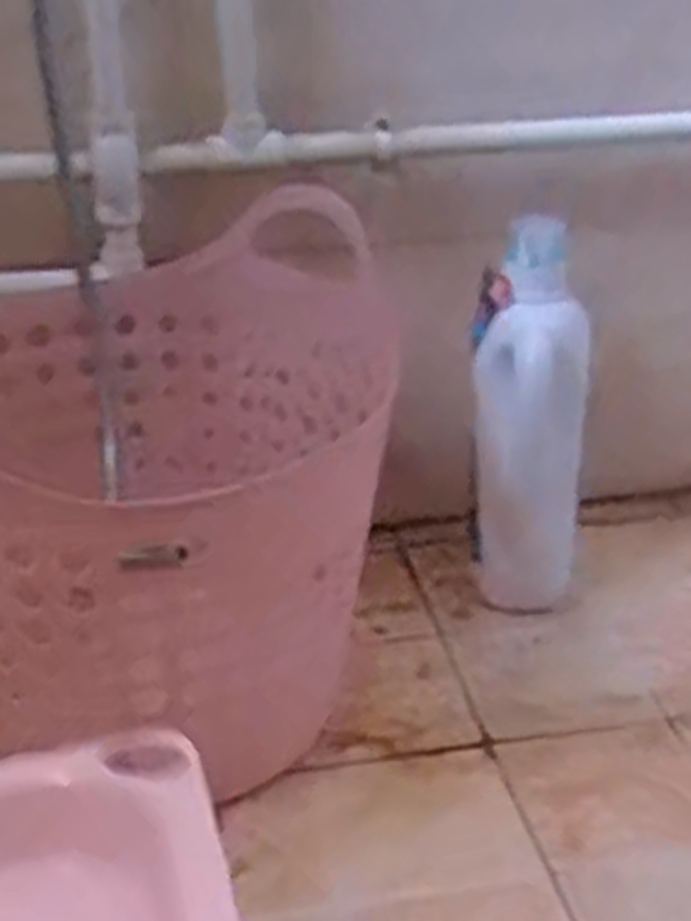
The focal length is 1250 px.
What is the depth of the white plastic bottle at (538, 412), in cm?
112.3
